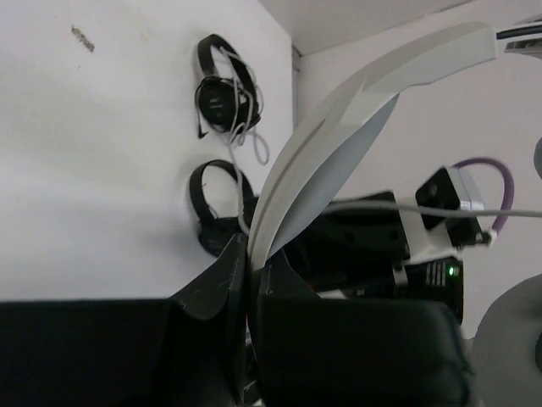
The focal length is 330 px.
- distance camera the spot at pixel [327, 273]
Round it.
- 27 cm from the camera.
- Next: the spot at pixel [99, 152] or the spot at pixel [514, 144], which is closer to the camera?
- That's the spot at pixel [99, 152].
- How far does the spot at pixel [26, 191] lie from the point of view of this shot? Round it.
- Depth: 34 cm.
